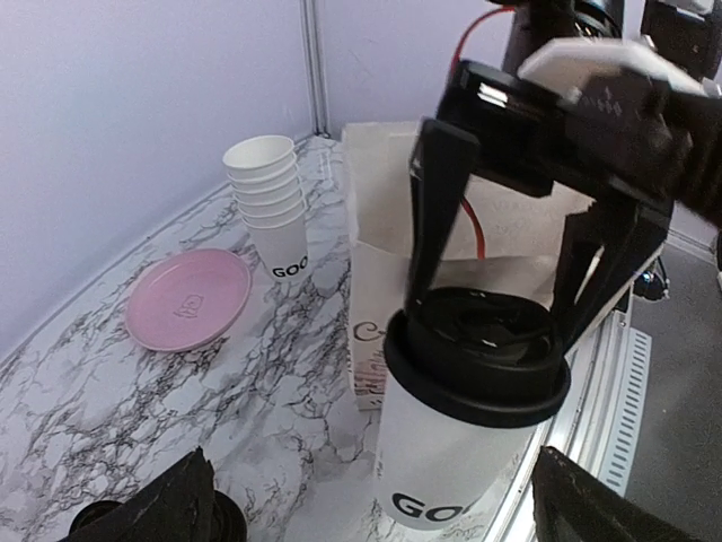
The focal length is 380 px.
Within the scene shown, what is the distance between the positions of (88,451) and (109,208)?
16.95 inches

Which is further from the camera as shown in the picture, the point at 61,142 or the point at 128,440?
the point at 61,142

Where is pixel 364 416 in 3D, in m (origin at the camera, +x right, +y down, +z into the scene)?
(-0.004, 0.148, 0.393)

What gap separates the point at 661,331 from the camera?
44.2cm

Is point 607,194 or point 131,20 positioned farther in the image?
point 131,20

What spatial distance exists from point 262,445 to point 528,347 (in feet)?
1.063

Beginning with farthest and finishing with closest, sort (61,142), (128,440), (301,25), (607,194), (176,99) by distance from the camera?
(301,25)
(176,99)
(61,142)
(128,440)
(607,194)

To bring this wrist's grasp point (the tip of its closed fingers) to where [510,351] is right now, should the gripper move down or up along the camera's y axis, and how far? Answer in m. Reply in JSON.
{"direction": "up", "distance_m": 0.025}

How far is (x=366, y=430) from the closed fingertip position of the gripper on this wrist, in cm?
30.7

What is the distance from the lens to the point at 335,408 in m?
0.400

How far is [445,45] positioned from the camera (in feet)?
2.218

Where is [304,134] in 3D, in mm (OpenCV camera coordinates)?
(-171, -382, 957)

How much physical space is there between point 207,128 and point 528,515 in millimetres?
831

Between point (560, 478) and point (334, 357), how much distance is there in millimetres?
387

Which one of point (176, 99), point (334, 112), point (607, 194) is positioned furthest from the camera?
point (334, 112)

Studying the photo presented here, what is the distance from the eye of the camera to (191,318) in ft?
1.625

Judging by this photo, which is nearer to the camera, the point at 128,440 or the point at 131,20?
the point at 128,440

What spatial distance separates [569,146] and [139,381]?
51.6 centimetres

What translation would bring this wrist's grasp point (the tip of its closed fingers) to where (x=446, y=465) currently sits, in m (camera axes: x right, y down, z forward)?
(0.032, 0.026, 0.053)

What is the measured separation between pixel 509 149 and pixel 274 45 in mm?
820

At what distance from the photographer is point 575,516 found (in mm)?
66

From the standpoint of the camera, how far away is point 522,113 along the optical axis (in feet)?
0.414

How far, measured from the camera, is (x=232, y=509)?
0.293m

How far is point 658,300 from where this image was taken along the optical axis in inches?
19.02

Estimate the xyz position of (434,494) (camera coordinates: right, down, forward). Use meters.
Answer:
(0.031, 0.101, 0.158)

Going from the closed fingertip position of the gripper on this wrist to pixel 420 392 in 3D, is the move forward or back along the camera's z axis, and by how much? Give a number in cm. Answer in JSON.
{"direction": "forward", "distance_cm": 4.2}

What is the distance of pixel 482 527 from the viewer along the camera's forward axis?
0.297 meters
